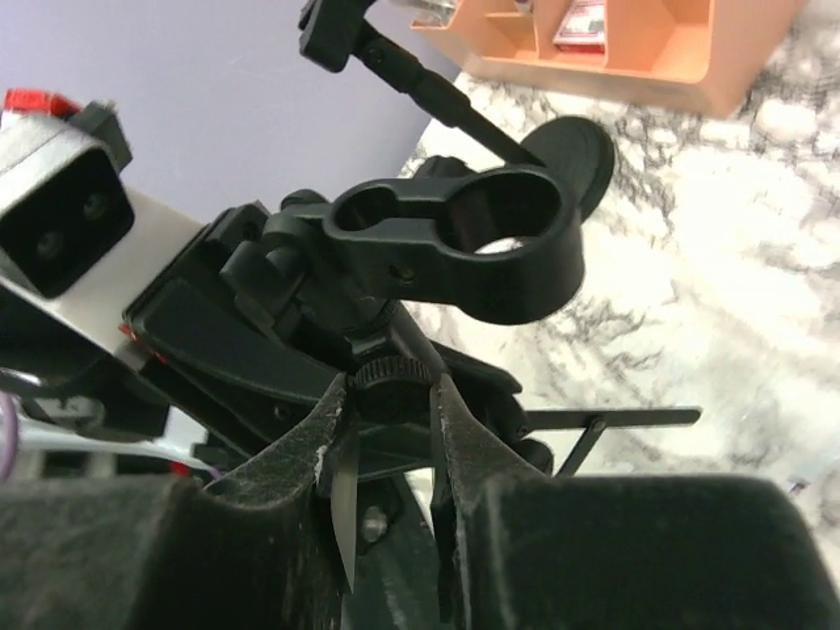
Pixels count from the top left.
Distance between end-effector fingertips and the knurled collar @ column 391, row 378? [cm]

1.7 centimetres, roughly.

